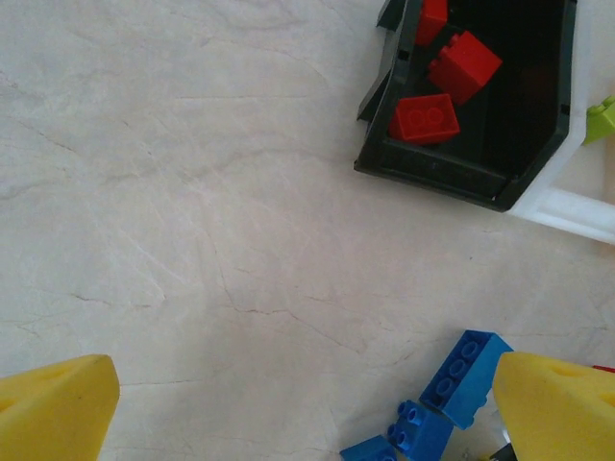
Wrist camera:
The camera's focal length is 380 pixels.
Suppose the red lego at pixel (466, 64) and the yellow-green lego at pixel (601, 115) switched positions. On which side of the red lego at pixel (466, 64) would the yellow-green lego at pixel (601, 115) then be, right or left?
left
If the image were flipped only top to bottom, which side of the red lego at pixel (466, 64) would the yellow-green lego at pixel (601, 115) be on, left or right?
right
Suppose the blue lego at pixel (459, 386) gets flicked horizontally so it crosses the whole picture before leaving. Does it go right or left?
left
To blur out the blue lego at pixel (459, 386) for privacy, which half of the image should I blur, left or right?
right
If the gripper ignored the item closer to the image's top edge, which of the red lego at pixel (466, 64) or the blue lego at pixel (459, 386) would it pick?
the blue lego
